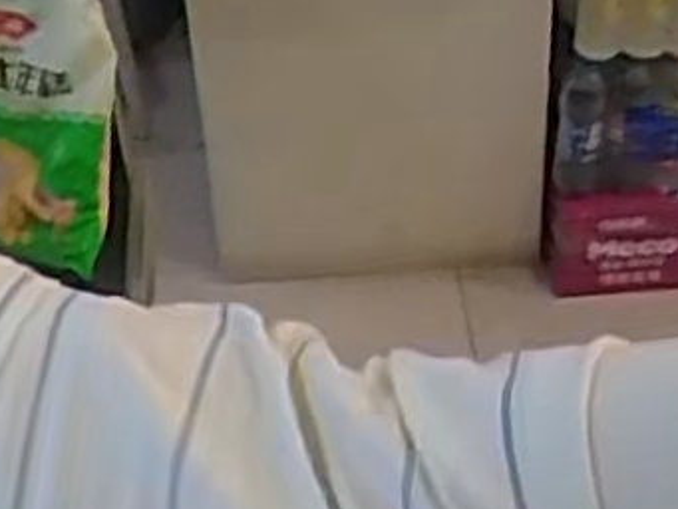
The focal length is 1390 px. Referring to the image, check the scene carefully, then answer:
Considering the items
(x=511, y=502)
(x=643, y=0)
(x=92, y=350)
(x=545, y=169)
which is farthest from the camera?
(x=545, y=169)

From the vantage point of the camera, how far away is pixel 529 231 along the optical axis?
197.3 centimetres

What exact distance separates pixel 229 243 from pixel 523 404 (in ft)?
5.73

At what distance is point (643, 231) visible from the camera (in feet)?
6.28

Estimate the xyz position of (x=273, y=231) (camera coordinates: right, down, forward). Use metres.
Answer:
(-0.096, -0.033, 2.033)

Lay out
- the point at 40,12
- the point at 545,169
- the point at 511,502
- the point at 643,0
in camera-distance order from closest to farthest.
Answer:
the point at 511,502 < the point at 40,12 < the point at 643,0 < the point at 545,169

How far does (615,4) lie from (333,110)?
39.0 cm

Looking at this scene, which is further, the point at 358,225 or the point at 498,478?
the point at 358,225

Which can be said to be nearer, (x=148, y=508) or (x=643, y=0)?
(x=148, y=508)

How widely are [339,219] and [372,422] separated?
65.80 inches

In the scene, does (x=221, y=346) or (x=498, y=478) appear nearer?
(x=498, y=478)

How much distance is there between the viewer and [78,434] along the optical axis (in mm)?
342

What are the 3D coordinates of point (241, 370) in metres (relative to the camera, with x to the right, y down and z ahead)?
(-0.025, 0.029, 0.355)

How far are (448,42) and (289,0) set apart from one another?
214 millimetres

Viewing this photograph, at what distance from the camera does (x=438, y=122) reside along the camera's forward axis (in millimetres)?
1848

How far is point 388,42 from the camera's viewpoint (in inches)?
69.06

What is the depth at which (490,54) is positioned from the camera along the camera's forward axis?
1773mm

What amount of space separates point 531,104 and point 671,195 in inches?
9.08

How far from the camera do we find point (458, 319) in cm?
200.5

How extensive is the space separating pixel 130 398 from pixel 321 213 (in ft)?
5.48

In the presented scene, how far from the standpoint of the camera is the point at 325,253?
81.97 inches

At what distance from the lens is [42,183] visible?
3.166 feet

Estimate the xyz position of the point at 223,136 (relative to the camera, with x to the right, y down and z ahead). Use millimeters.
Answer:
(-157, -161, 1882)
